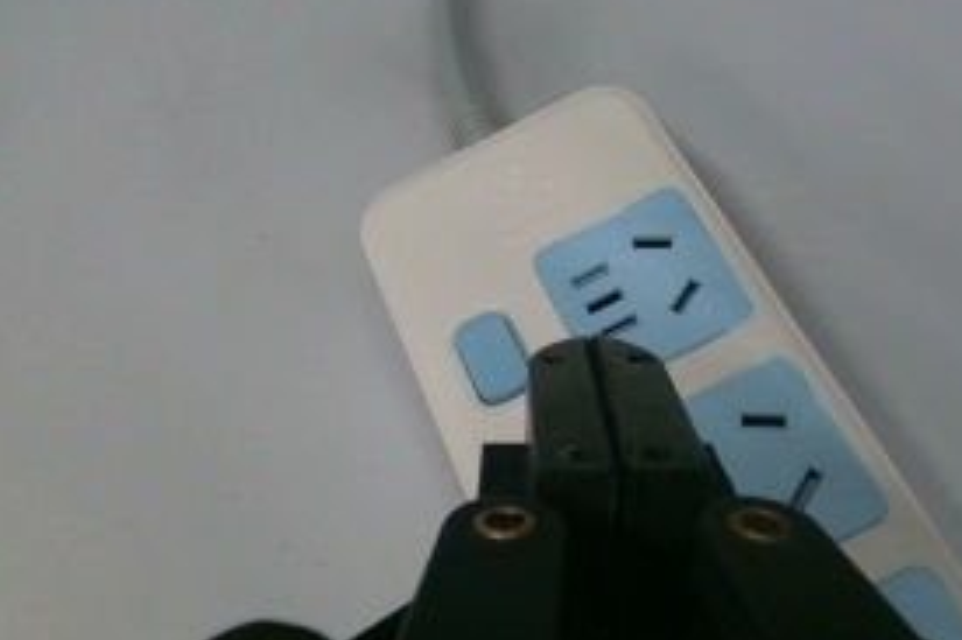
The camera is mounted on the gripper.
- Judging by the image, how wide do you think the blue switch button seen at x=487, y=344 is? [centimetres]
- 1.2 centimetres
